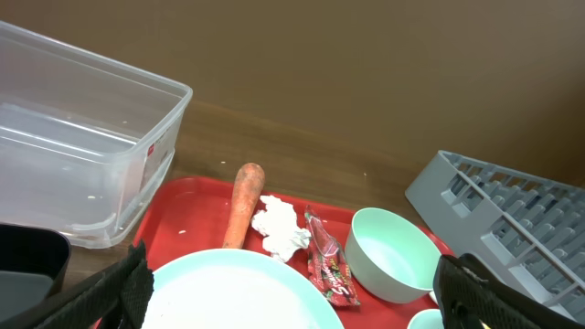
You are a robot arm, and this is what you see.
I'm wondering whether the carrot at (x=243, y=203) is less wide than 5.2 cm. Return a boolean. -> true
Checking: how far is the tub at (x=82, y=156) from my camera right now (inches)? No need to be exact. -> The tub at (x=82, y=156) sits about 8 in away.
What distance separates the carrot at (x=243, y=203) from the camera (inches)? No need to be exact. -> 13 in, roughly.
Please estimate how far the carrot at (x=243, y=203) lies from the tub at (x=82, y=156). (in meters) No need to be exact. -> My estimate is 0.16 m.
